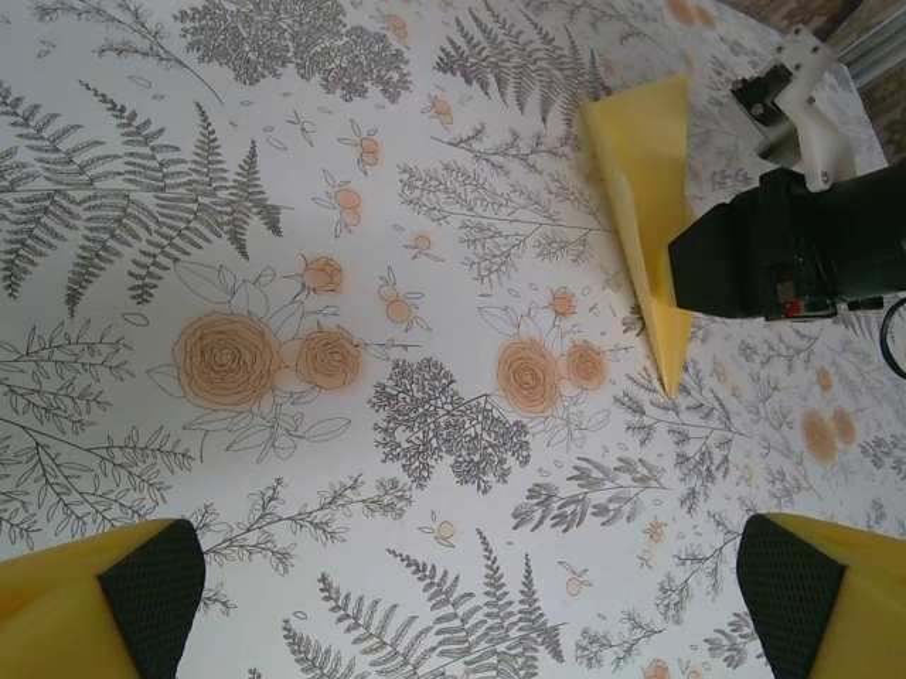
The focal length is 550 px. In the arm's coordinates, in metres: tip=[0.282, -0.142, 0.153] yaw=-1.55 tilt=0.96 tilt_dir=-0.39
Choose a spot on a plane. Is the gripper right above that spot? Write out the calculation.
Plane: pixel (644, 198)
Going straight down, the gripper lands at: (284, 561)
Error right in the picture ≈ 0.195 m
Error up in the picture ≈ 0.213 m
Picture right, in the arm's axes = (cos(yaw), sin(yaw)) = (cos(-1.55), sin(-1.55)) = (0.021, -1.000)
Picture up, in the arm's axes = (-sin(yaw), cos(yaw)) = (1.000, 0.021)
Move = error right × picture right + error up × picture up = 0.195 × (0.021, -1.000) + 0.213 × (1.000, 0.021) = (0.217, -0.191) m
New position = tip + move = (0.282, -0.142) + (0.217, -0.191) = (0.499, -0.333) m
Distance to move = √(0.217² + (-0.191)²) = 0.289 m
Lined up (within 0.02 m)? 0.289 ≥ 0.02, so no
